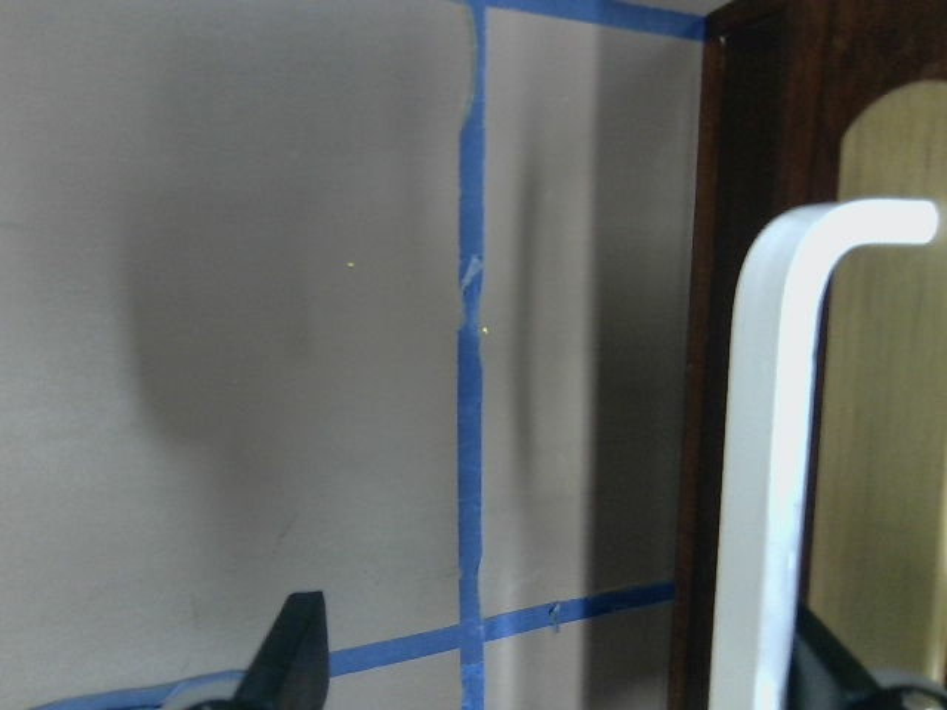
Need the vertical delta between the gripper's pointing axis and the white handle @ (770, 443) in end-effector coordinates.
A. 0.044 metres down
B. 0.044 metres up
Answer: B. 0.044 metres up
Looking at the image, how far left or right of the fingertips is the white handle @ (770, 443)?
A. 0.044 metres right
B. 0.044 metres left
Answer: A. 0.044 metres right
